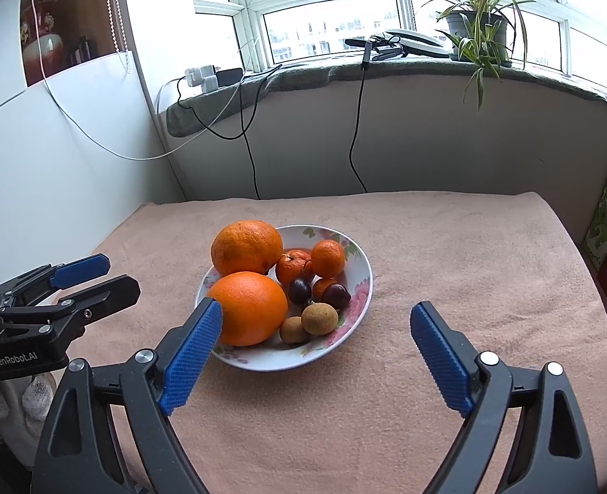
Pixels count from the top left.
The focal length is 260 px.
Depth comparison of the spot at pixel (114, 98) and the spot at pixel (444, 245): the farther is the spot at pixel (114, 98).
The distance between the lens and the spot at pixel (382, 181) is 50.0cm.
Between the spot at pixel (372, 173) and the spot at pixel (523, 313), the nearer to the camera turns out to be the spot at pixel (523, 313).
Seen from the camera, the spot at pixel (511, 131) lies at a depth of 35.5cm.
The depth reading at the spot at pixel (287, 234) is 30.9cm.
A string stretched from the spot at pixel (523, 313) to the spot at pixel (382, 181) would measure 37.9cm.
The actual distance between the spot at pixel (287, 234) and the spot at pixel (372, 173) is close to 27.5cm.
